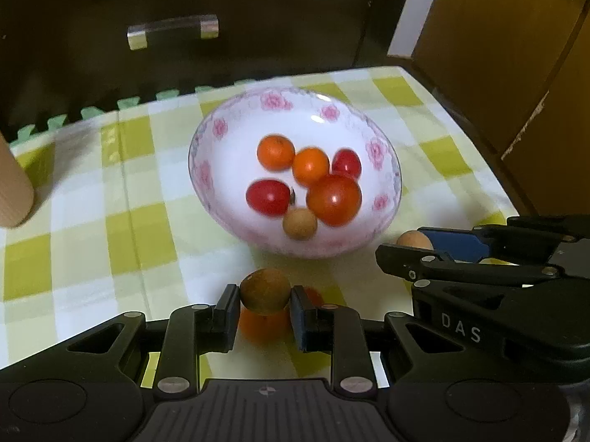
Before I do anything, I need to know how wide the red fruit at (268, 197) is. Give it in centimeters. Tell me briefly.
Somewhere near 3.3cm.
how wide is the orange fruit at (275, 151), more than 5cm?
no
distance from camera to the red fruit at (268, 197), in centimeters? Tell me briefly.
It's roughly 23.0cm from the lens.
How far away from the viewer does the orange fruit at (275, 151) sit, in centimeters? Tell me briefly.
25.2cm, roughly.
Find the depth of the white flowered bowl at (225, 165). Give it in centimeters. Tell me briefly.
Around 26.3cm.
